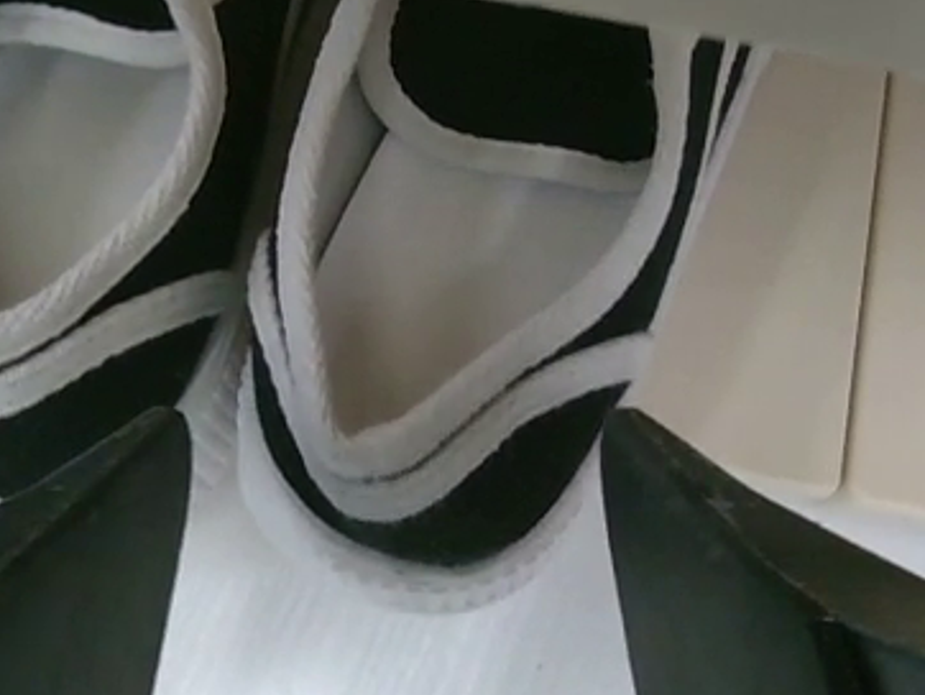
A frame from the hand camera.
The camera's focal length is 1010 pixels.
[request] If I tell a helper to swap the black-and-white sneaker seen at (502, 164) with the shoe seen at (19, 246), in which direction would they carry the shoe across the image, left or right?
[A] right
[B] left
[reply] A
[request] To line the black-and-white sneaker up horizontally with the shoe in the image, which way should it slide, left or right?
[A] right
[B] left
[reply] B
